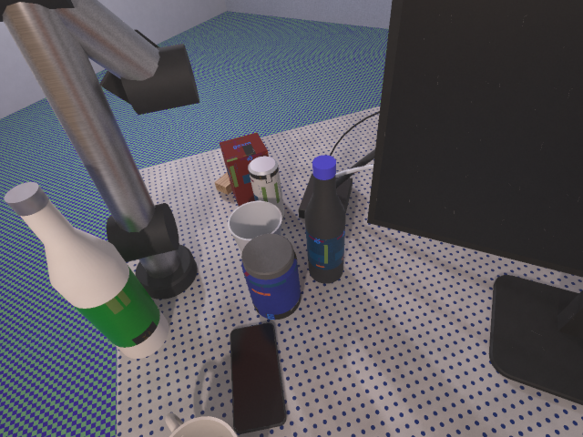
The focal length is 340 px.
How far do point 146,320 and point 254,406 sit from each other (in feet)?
0.62

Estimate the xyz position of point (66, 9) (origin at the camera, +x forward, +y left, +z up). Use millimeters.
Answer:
(344, 225, 209)

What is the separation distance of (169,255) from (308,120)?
1906 mm

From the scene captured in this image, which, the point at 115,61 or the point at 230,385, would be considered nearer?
the point at 115,61

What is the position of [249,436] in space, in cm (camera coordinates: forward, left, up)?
(43.4, 5.3, -27.5)

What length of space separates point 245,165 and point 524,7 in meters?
0.47

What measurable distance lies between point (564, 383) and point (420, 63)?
438mm

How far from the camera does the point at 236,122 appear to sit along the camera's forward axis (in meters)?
2.36

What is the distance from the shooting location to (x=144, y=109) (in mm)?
451

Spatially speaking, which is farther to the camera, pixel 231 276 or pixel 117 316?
pixel 231 276

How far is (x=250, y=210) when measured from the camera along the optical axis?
60.5 cm

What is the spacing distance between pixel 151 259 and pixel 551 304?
0.61 m

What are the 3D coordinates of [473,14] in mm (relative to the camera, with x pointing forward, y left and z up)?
(268, -142, 159)

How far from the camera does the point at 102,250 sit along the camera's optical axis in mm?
397

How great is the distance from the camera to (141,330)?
477 millimetres

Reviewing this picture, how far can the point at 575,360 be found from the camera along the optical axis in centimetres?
45.5

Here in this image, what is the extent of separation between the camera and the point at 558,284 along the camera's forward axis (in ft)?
1.78

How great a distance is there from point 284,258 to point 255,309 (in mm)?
130

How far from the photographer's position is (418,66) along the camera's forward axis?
0.31 metres

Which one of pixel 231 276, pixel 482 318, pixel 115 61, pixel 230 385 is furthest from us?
pixel 231 276

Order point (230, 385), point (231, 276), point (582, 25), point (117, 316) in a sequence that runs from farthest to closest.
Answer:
point (231, 276) → point (230, 385) → point (117, 316) → point (582, 25)

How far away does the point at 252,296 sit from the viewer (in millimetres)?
512

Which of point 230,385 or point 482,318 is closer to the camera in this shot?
point 230,385
